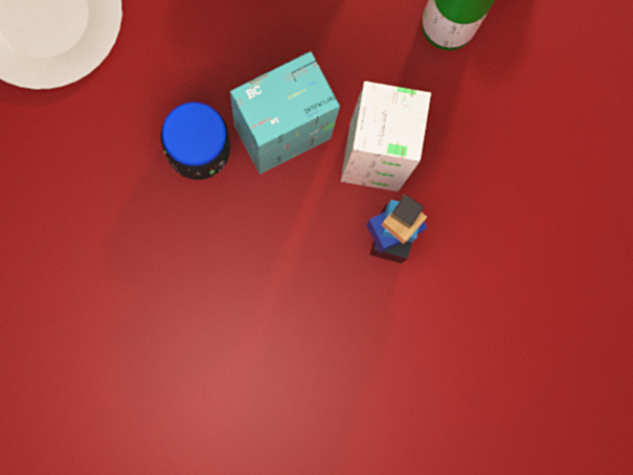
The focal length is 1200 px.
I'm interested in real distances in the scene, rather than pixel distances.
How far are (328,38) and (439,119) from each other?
16.7 centimetres

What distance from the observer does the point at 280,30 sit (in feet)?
4.73

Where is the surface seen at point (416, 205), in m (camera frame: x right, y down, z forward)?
(0.103, -0.033, 1.231)

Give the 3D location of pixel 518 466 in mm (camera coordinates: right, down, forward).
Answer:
(235, 266, 1394)

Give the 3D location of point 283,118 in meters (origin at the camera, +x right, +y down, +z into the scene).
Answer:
(-0.035, -0.124, 1.252)

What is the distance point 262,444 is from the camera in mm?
1383

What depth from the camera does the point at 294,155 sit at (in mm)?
1413

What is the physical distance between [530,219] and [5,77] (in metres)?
0.64

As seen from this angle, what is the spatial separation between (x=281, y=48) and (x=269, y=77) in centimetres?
19.3

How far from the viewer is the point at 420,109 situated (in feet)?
4.04

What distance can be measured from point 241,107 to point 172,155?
0.12 meters

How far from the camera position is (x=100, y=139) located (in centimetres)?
141.7

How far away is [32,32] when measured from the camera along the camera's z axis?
1.42 m

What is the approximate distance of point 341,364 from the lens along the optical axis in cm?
139.8

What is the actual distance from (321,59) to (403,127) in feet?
0.82

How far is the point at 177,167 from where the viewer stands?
4.475 feet

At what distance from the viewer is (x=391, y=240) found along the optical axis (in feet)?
4.30

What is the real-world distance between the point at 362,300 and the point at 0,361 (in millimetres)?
425
